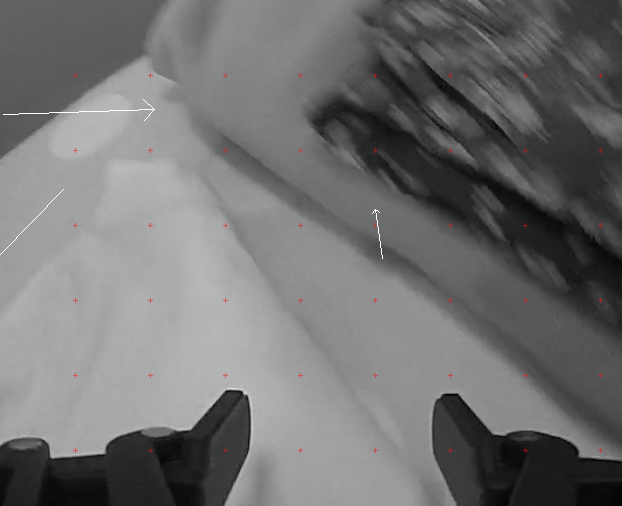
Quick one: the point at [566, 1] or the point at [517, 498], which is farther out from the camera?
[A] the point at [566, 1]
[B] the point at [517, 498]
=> [A] the point at [566, 1]
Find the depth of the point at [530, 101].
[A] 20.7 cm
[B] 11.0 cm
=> [A] 20.7 cm
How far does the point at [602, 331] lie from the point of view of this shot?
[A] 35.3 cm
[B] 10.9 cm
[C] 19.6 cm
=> [C] 19.6 cm
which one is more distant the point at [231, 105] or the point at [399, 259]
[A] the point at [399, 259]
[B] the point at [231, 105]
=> [B] the point at [231, 105]
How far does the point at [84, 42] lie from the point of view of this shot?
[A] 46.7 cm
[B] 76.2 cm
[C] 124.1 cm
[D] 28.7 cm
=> [C] 124.1 cm
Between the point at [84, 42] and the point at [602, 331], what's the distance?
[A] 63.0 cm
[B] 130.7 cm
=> [B] 130.7 cm
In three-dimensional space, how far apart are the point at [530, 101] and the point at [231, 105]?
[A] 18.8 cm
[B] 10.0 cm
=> [A] 18.8 cm
